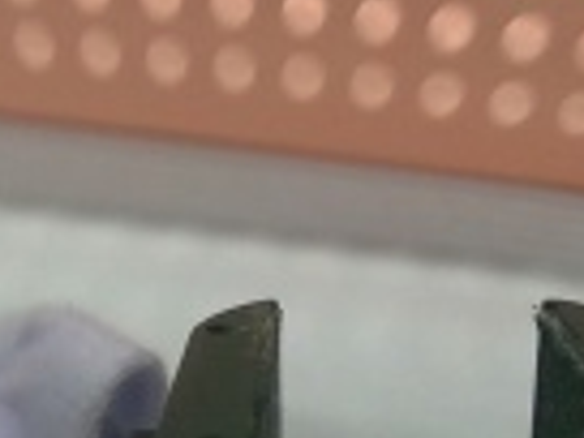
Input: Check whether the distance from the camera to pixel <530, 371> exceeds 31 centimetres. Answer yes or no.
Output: no
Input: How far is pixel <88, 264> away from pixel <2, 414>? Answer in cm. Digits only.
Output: 8.7
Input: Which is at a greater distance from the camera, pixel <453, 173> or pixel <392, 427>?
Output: pixel <453, 173>
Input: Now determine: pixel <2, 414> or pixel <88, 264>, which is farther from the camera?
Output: pixel <88, 264>
